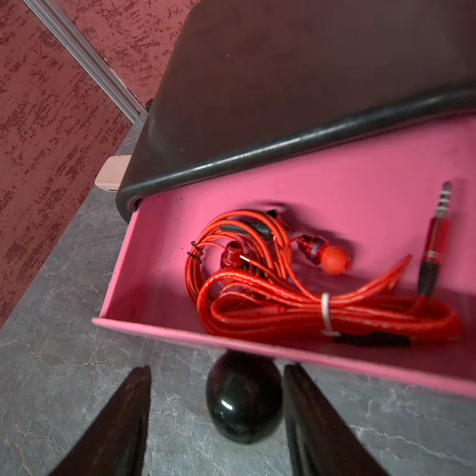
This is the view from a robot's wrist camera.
The in-plane displacement between the gripper axis and the pink drawer seen at (362, 189) amounts to 0.062 m right and 0.049 m up.
Ignoring sideways offset, the pink drawer seen at (362, 189) is ahead of the fingertips along the gripper's axis by 0.046 m.
